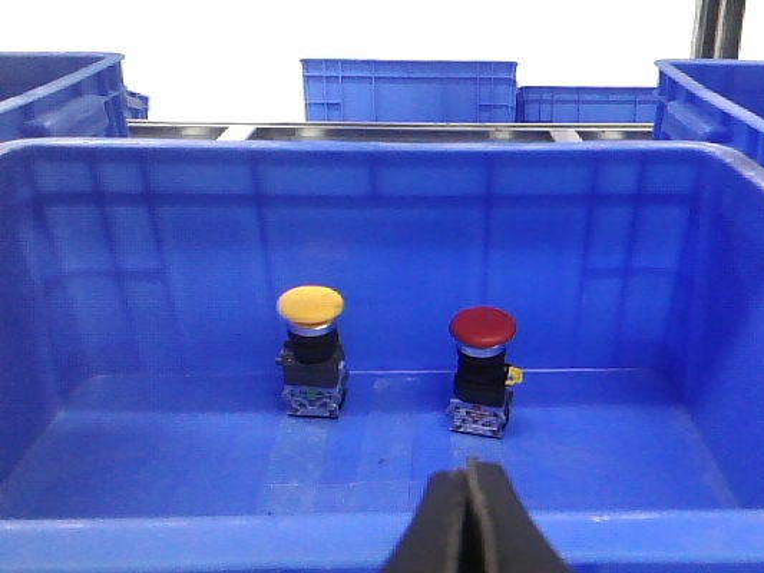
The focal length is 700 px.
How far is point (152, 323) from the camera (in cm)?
46.4
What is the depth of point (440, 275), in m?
0.454
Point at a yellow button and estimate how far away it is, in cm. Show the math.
Position in the image: (313, 307)
Opposite edges: (277, 306), (343, 306)
Span in pixels = 343 - 277 = 66 px
Real span ~ 3.8 cm
Depth = focal length * real span / span in pixels = 700 * 3.8 / 66 = 40.3 cm
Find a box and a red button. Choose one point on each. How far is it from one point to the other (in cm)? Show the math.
Box: pixel (346, 89), depth ~ 139.9 cm
Red button: pixel (482, 325), depth ~ 40.6 cm
Gap in the image plane ~ 52.2 cm
Depth gap = 139.9 - 40.6 = 99.3 cm
Distance = sqrt(gap in the image plane**2 + depth gap**2) = sqrt(52.2**2 + 99.3**2) = 112.2 cm
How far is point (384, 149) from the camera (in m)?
0.414
